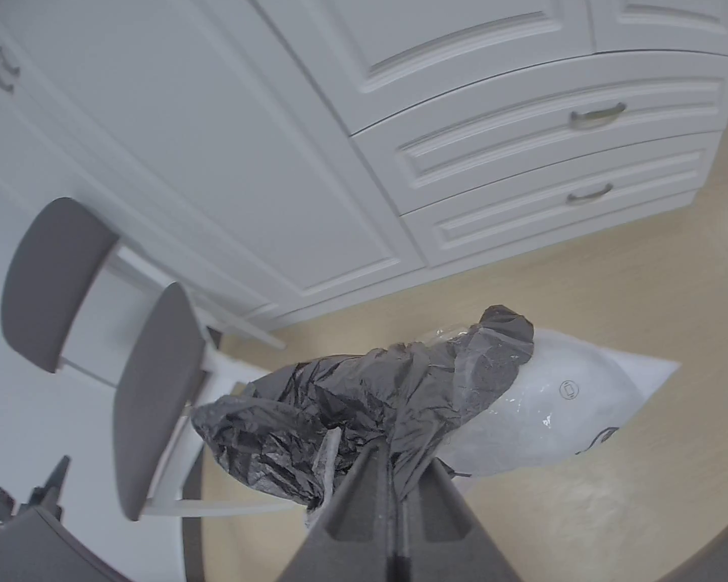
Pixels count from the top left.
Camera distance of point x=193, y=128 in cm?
33.8 centimeters

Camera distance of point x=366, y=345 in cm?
71.7 centimeters

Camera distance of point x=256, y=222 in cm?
51.3 centimeters

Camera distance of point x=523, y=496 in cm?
35.0 centimeters

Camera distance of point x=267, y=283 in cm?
69.2 centimeters

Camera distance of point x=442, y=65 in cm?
27.4 centimeters

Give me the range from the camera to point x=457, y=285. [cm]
66.0 centimeters

